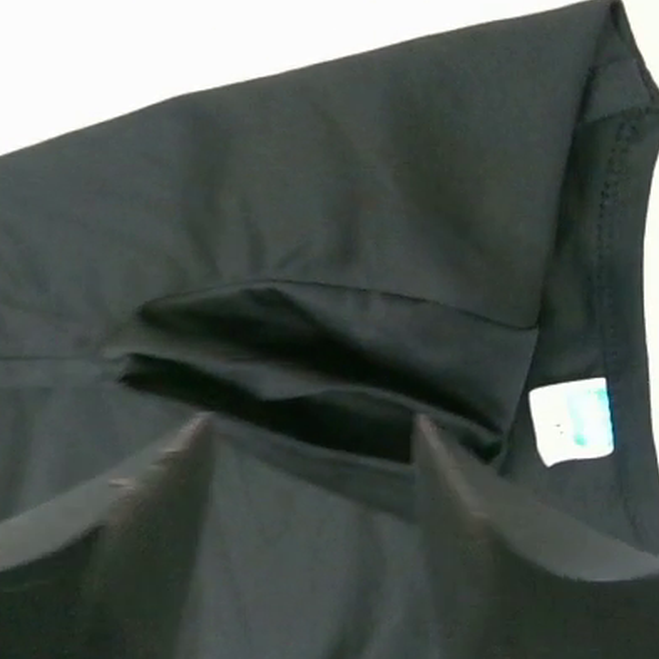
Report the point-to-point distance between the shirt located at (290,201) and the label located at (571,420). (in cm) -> 12.2
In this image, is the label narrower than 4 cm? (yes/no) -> Yes
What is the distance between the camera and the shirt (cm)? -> 23.3
